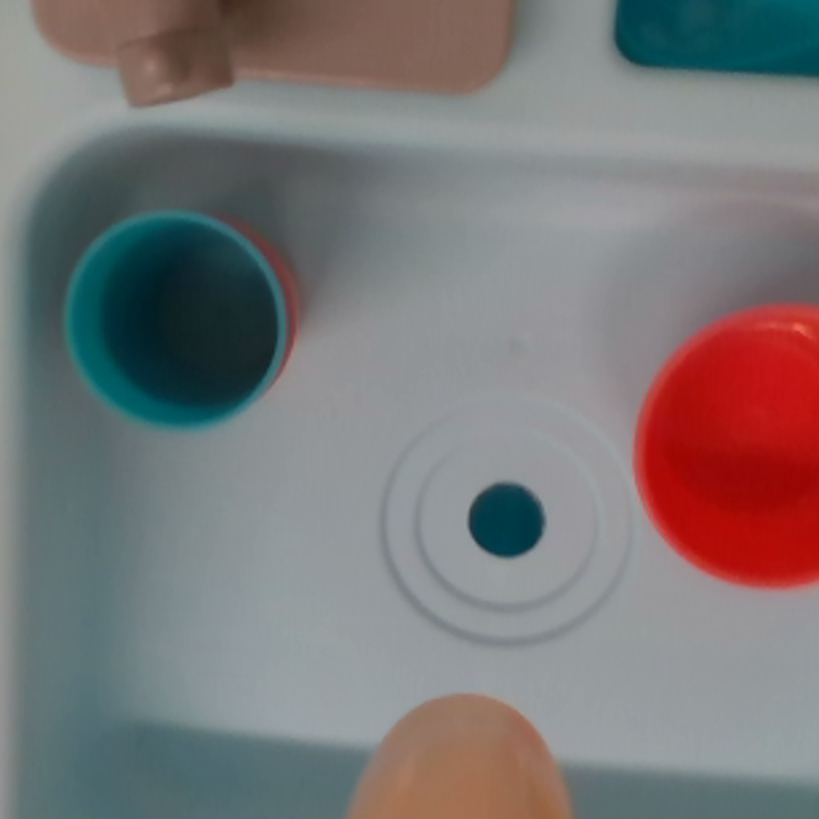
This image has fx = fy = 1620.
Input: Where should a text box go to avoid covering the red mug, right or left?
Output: left
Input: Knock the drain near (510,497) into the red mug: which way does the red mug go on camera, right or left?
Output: right
